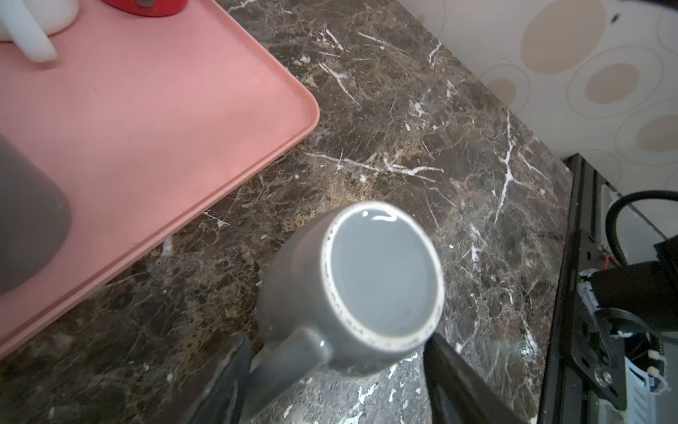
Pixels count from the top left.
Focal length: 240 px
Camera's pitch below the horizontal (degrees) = 56
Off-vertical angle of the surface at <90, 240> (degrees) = 90
